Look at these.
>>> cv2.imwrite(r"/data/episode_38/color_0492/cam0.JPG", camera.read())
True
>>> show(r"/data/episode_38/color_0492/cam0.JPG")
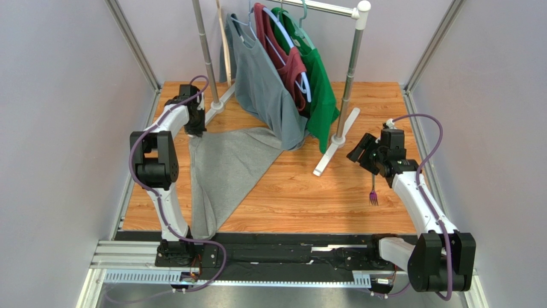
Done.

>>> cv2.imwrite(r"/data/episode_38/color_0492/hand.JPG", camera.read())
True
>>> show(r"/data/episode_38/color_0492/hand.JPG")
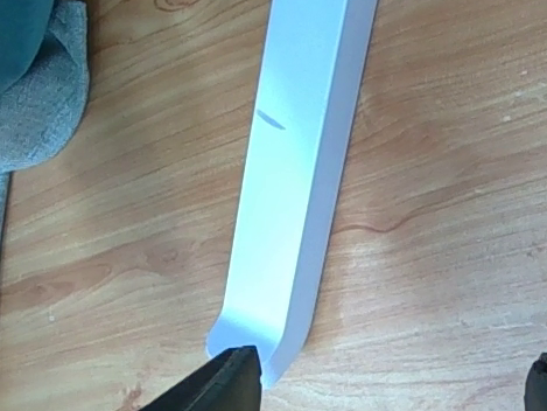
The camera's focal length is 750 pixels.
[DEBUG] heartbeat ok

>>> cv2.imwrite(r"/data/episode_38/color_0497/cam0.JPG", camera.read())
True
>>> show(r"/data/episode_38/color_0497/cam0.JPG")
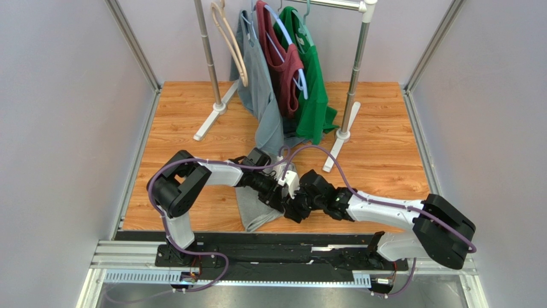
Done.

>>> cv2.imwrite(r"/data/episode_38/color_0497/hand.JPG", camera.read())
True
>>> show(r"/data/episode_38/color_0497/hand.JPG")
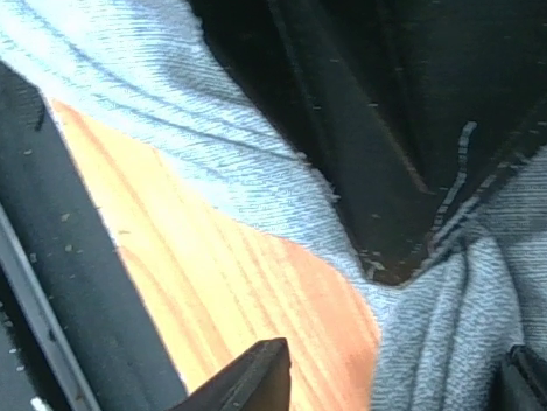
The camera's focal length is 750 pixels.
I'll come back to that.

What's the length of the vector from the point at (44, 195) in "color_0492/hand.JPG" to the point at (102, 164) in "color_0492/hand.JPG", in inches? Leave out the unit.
1.7

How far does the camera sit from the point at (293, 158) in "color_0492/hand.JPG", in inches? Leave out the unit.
10.3

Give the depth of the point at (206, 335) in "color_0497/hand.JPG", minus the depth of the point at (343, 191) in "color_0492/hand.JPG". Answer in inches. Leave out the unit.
-3.1

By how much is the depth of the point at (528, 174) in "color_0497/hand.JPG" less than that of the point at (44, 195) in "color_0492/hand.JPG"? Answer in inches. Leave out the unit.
8.3

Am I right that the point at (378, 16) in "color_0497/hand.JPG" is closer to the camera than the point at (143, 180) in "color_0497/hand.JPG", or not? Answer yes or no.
Yes.

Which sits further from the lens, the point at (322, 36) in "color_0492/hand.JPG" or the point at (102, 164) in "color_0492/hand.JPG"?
point at (102, 164) in "color_0492/hand.JPG"

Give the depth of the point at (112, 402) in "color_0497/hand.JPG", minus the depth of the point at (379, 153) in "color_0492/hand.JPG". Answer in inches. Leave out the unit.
-1.5

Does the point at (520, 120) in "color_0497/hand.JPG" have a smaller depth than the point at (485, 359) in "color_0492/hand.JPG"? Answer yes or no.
Yes.

